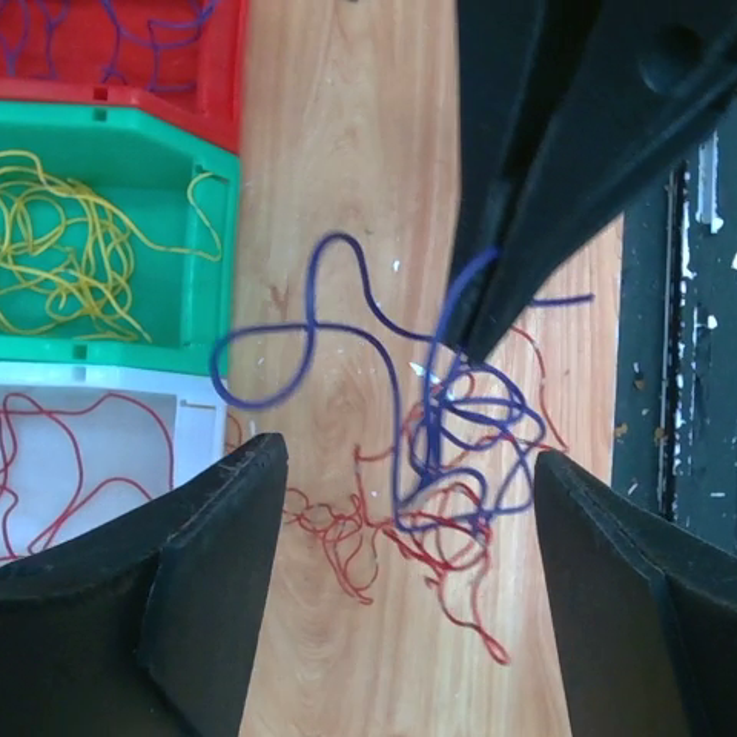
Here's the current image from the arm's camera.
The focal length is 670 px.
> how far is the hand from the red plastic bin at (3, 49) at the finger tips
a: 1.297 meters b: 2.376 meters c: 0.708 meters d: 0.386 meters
d
